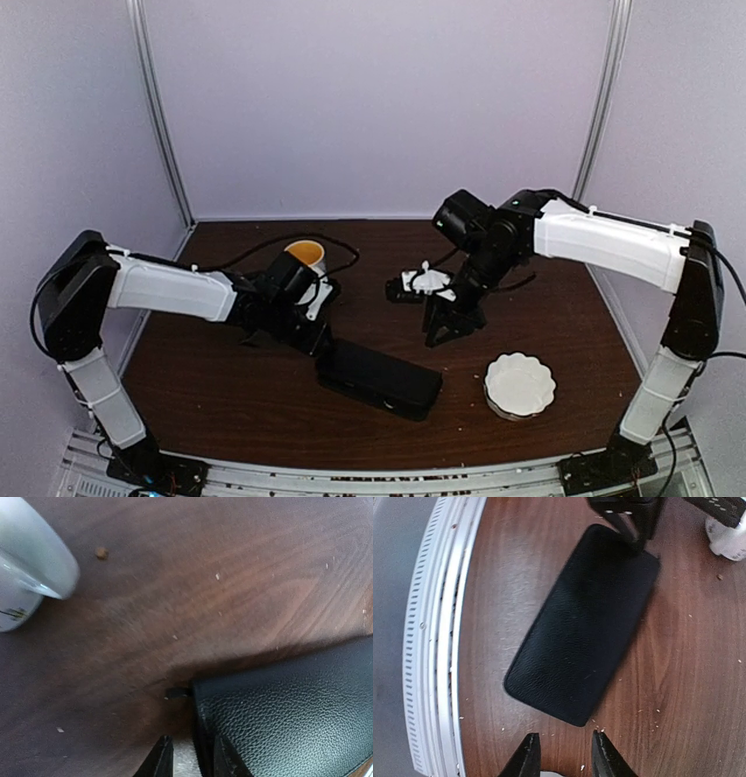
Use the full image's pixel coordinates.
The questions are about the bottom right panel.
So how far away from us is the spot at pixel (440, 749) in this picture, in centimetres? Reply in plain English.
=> Along the camera's viewing axis, the spot at pixel (440, 749) is 24.9 centimetres out.
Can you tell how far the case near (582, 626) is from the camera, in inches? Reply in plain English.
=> Seen from the camera, the case near (582, 626) lies at a depth of 8.7 inches.
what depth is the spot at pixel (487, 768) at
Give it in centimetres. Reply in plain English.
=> The distance from the camera to the spot at pixel (487, 768) is 23.8 centimetres.
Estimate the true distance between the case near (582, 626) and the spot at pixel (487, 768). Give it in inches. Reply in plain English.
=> Measured point to point, the case near (582, 626) and the spot at pixel (487, 768) are 10.0 inches apart.
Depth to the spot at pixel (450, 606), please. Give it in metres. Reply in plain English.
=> The camera sees the spot at pixel (450, 606) at a depth of 0.264 metres.
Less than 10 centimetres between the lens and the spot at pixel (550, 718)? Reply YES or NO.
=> NO
